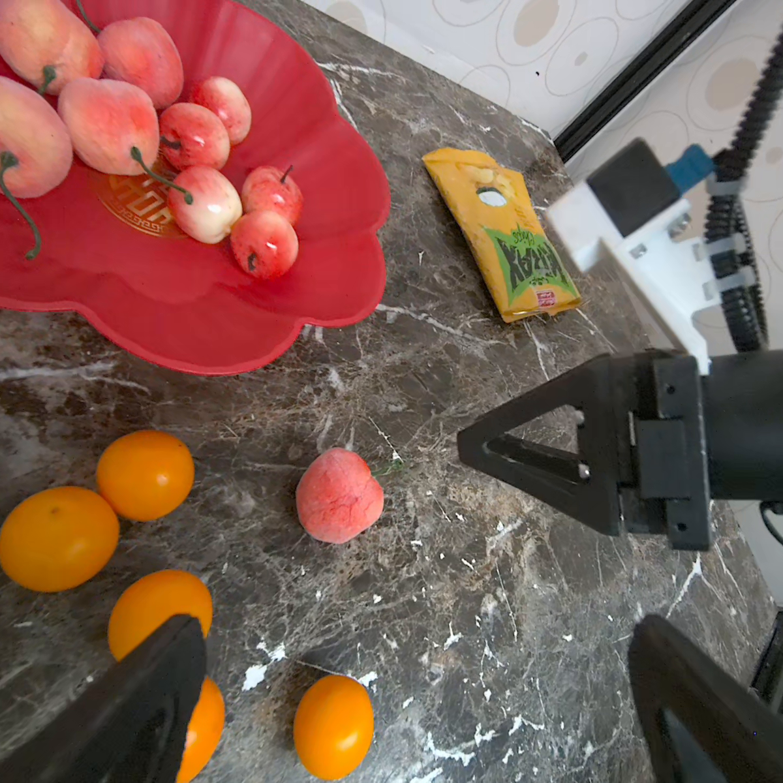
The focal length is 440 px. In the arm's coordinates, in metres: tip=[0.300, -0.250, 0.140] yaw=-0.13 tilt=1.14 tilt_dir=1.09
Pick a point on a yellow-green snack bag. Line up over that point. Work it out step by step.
Yellow-green snack bag: pixel (483, 191)
Spot straight below the gripper: (232, 660)
Offset right in the image ≈ 0.156 m
Offset up in the image ≈ 0.381 m
Image right, in the arm's axes = (cos(yaw), sin(yaw)) = (cos(-0.13), sin(-0.13)) = (0.992, -0.130)
Image up, in the arm's axes = (-sin(yaw), cos(yaw)) = (0.130, 0.992)
Move = offset right * image right + offset up * image up = 0.156 * (0.992, -0.130) + 0.381 * (0.130, 0.992) = (0.204, 0.358) m
Goal = tip + move = (0.300, -0.250) + (0.204, 0.358) = (0.504, 0.108) m
Distance to move = sqrt(0.204^2 + 0.358^2) = 0.412 m
Lined up to begin with (within 0.02 m)? 0.412 >= 0.02, so no
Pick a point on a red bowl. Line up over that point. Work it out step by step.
Red bowl: pixel (162, 291)
Spot straight below the gripper: (232, 660)
Offset right in the image ≈ -0.070 m
Offset up in the image ≈ 0.152 m
Image right, in the arm's axes = (cos(yaw), sin(yaw)) = (cos(-0.13), sin(-0.13)) = (0.992, -0.130)
Image up, in the arm's axes = (-sin(yaw), cos(yaw)) = (0.130, 0.992)
Move = offset right * image right + offset up * image up = -0.070 * (0.992, -0.130) + 0.152 * (0.130, 0.992) = (-0.050, 0.160) m
Goal = tip + move = (0.300, -0.250) + (-0.050, 0.160) = (0.250, -0.090) m
Distance to move = sqrt((-0.050)^2 + 0.160^2) = 0.168 m
Lined up to begin with (within 0.02 m)? 0.168 >= 0.02, so no
